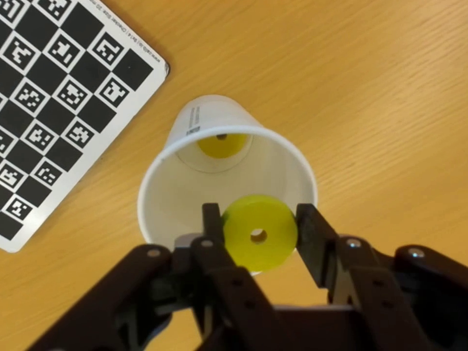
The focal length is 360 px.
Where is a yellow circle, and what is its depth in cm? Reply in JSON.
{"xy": [259, 217], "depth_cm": 16.0}
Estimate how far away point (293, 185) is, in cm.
20.5
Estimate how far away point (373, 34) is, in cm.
23.9
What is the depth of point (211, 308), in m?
0.100
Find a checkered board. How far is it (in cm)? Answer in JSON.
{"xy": [20, 78], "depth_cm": 23.5}
